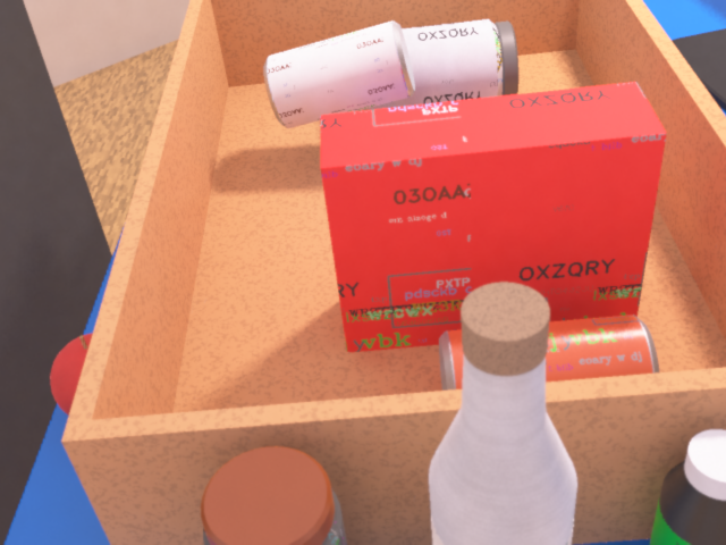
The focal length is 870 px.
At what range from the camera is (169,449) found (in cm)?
42.7

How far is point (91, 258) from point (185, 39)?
60.2 centimetres

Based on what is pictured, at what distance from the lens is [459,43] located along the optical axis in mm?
798

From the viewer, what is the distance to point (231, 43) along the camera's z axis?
36.04 inches

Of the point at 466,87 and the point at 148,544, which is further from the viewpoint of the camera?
the point at 466,87

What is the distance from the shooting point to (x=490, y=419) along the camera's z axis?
31.8 cm

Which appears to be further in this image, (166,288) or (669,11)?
(669,11)

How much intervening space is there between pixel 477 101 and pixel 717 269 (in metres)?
0.202

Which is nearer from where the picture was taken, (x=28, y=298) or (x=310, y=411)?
(x=310, y=411)

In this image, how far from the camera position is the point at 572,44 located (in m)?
0.934

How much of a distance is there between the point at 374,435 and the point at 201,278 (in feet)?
1.021

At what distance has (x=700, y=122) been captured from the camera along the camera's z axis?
0.603 m

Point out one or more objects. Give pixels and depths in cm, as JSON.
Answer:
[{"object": "box", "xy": [489, 207], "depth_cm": 53.8}, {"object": "bottle", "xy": [711, 494], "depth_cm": 40.0}, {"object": "can", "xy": [339, 75], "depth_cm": 73.7}]

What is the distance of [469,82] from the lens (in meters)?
0.801

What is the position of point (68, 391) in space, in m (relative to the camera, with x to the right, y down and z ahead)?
(-0.190, 0.077, 0.554)

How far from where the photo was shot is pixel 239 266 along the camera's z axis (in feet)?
2.308

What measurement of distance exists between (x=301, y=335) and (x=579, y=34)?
0.488 m

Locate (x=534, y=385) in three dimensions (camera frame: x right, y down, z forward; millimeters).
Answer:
(61, 40, 310)
